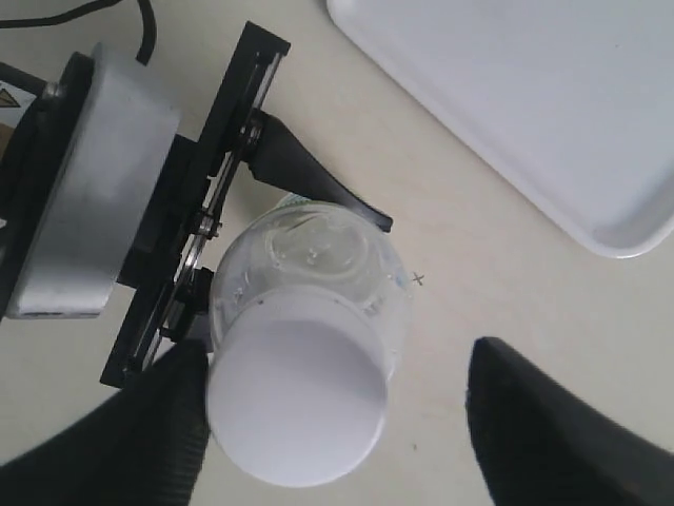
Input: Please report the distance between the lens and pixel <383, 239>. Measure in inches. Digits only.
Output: 7.0
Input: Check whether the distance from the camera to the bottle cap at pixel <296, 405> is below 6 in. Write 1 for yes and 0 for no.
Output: 1
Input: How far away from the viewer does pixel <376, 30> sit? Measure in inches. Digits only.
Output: 13.5
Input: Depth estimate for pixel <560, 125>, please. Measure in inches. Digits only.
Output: 12.8
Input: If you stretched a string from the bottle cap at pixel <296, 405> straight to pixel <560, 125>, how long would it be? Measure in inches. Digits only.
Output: 11.0
